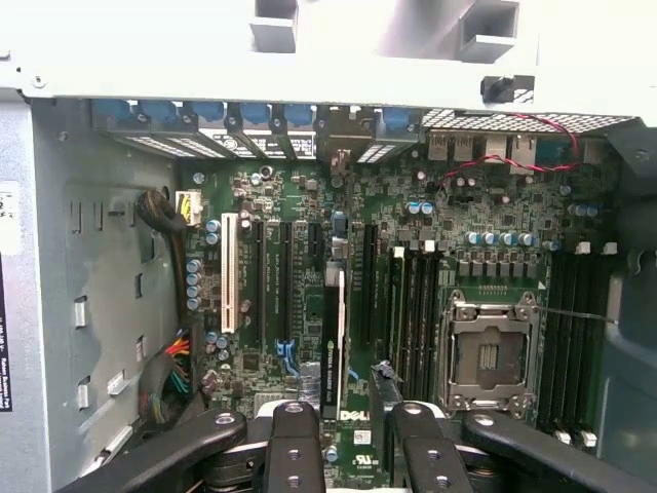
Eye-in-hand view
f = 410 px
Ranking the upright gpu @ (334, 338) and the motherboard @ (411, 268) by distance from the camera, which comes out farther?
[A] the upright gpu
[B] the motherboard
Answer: B
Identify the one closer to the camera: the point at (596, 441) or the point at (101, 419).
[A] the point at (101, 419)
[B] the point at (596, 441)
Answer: A
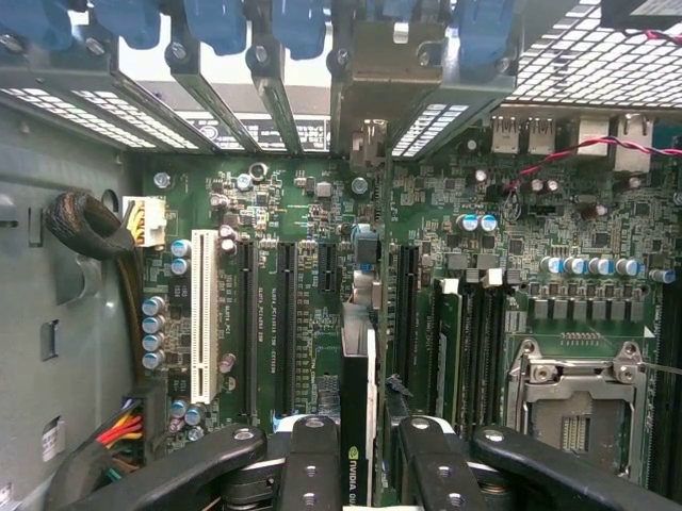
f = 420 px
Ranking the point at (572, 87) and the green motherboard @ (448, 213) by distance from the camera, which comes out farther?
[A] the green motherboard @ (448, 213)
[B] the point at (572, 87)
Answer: A
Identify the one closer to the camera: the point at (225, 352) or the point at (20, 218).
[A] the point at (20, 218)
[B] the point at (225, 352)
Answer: A
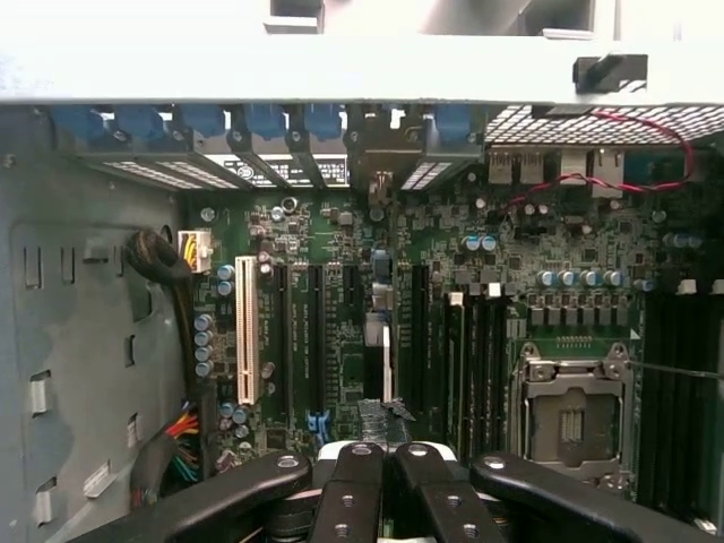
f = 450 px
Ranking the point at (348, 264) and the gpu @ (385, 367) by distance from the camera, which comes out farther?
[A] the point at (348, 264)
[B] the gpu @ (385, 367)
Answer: A
